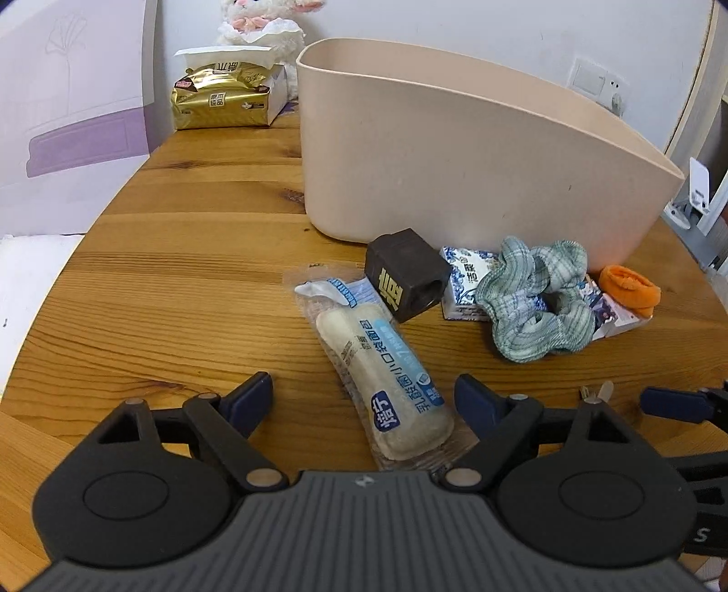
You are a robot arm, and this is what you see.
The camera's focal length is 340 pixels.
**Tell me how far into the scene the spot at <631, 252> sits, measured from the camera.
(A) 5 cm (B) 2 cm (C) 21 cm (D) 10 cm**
C

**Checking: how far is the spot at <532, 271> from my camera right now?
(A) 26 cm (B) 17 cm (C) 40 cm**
B

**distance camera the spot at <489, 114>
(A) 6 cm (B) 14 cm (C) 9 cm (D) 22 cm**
B

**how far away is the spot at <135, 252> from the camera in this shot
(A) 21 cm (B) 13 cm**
A

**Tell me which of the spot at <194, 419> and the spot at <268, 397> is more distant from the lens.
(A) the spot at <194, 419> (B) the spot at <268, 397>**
B

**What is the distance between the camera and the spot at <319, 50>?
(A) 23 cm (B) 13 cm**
A

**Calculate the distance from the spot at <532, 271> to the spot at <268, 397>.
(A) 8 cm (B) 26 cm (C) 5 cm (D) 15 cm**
D

